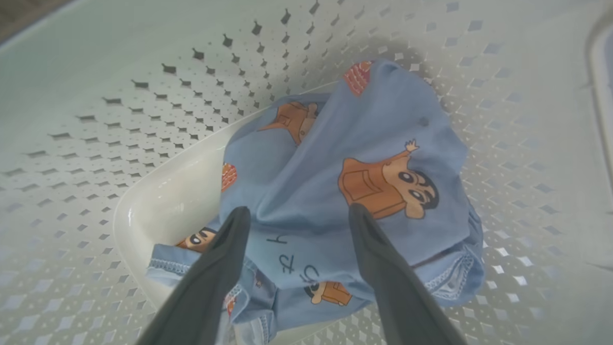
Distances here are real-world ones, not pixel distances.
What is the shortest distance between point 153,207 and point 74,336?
82 mm

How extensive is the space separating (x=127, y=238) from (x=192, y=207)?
4.6cm

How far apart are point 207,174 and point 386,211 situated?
0.12m

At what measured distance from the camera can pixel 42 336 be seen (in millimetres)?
122

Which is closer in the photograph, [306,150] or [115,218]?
[306,150]

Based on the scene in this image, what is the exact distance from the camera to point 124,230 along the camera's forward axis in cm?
16.2

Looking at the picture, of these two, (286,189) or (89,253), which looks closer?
(286,189)

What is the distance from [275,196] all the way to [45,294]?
5.63 inches

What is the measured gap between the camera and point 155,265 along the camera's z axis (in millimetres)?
153

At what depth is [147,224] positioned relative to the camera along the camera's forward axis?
6.55 inches

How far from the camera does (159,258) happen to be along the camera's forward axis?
0.506 feet

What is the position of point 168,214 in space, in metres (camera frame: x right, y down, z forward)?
(-0.093, 0.029, 0.168)

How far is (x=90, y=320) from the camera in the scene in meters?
0.15

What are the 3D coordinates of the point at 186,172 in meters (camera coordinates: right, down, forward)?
(-0.079, 0.000, 0.163)

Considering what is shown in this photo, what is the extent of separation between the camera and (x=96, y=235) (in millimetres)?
152

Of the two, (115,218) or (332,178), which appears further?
(115,218)

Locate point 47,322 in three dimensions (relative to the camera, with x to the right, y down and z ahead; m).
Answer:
(-0.139, 0.081, 0.126)

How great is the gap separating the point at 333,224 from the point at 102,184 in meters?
0.13

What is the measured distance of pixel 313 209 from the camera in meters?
0.10

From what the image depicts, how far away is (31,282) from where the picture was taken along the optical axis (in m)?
0.12
